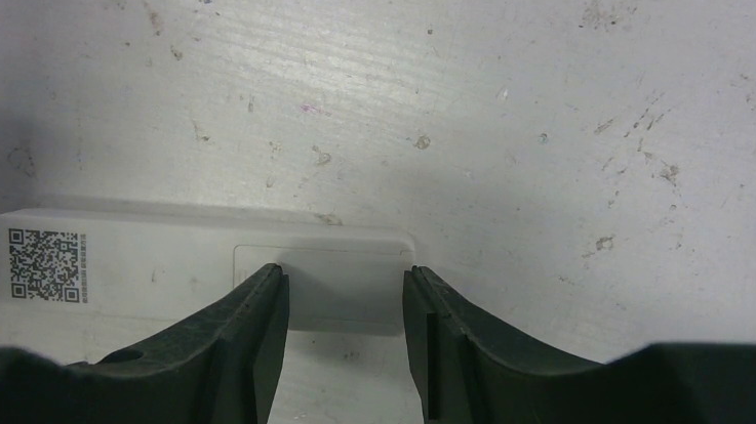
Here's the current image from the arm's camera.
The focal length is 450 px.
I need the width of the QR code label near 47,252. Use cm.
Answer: 2.7
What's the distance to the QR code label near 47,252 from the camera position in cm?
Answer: 15.3
